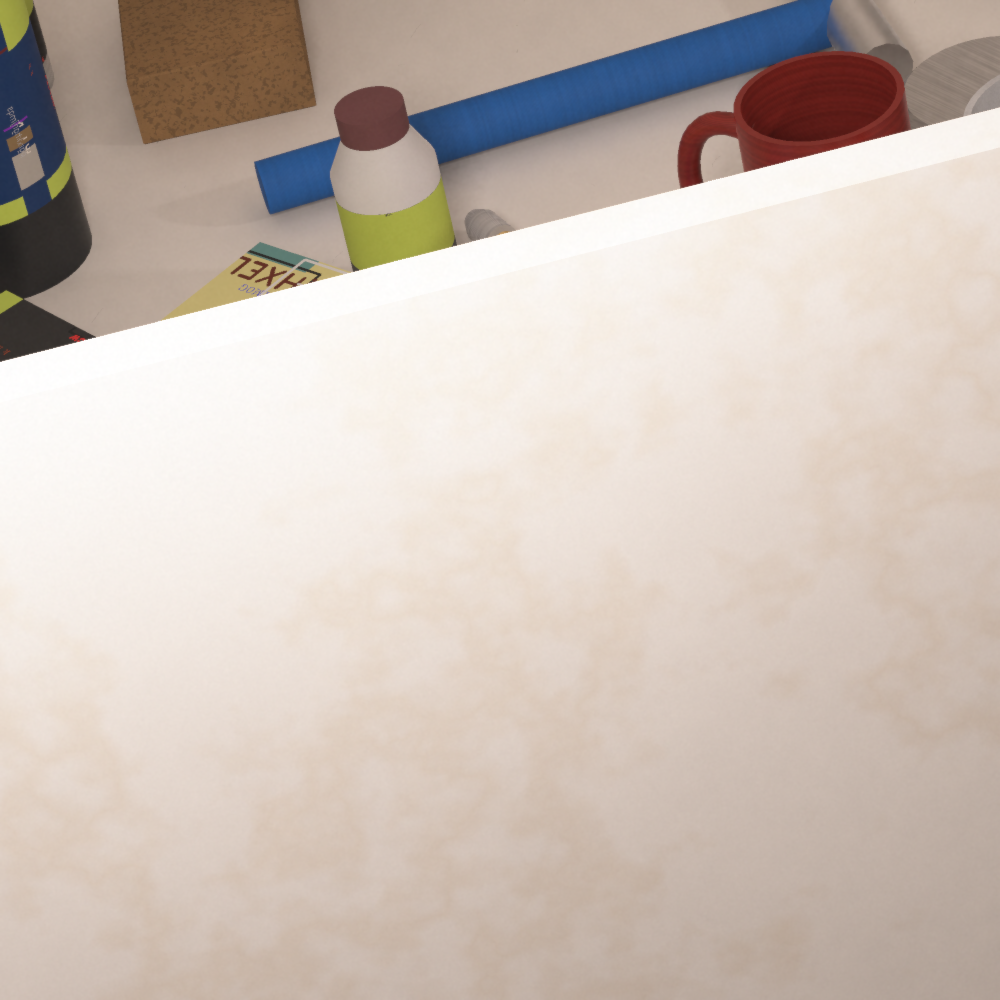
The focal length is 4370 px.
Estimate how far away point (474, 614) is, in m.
1.292
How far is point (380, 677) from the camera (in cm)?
130.0
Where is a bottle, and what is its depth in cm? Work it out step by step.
Position in the image: (386, 182)
Opposite edges: (332, 186), (437, 161)
Size in the image = √((437 − 332)² + (186 − 161)²) = 108 px
Real size ≈ 4.6 cm
Depth = focal length × real size ÷ size in the image = 4370 × 4.6 ÷ 108 = 186.1 cm
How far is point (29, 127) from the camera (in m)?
1.920
